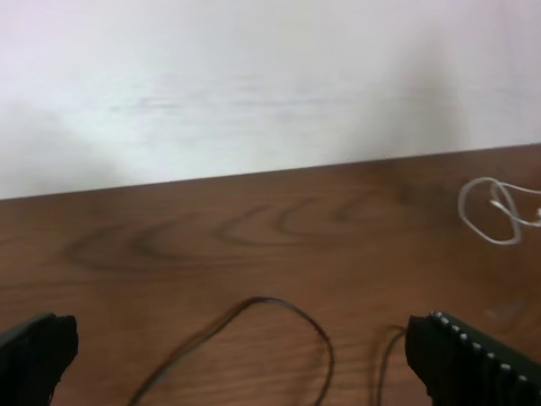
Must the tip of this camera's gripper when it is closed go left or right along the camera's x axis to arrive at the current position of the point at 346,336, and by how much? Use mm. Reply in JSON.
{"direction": "right", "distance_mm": 104}

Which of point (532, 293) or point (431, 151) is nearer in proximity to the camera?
point (532, 293)

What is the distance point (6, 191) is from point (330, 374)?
47.4 cm

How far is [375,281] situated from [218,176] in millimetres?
285

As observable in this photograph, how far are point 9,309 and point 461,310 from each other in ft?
1.930

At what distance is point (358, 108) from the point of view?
569 millimetres

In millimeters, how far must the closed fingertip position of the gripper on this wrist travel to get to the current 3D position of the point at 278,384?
366

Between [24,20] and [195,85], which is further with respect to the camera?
[195,85]

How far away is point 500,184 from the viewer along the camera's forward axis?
75.4cm

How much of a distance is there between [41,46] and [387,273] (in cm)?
51.5

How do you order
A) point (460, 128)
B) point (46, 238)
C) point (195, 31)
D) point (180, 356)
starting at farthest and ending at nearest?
point (460, 128) → point (46, 238) → point (180, 356) → point (195, 31)

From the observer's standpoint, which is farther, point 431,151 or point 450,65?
point 431,151

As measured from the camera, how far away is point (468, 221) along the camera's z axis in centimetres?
66.2

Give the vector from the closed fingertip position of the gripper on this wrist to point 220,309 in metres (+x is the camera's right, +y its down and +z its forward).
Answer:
(-0.055, 0.099, 0.357)

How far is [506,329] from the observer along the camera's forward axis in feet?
1.784

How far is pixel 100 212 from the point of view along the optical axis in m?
0.490

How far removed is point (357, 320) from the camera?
491mm

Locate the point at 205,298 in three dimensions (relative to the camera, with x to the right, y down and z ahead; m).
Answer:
(-0.082, 0.120, 0.456)

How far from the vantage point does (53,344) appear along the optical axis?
83 millimetres

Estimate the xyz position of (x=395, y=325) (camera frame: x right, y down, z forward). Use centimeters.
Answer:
(16.6, 16.4, 50.2)

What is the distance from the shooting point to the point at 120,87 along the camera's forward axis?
40.0cm

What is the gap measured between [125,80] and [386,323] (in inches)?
17.49

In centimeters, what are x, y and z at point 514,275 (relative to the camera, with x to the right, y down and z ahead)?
(38.9, 11.7, 61.1)

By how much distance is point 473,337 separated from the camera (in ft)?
0.266

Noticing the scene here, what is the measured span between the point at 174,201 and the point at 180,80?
0.183 m

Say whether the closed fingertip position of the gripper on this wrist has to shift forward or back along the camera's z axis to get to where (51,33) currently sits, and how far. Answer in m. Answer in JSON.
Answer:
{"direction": "forward", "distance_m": 0.235}

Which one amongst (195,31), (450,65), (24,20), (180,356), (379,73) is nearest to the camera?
(24,20)
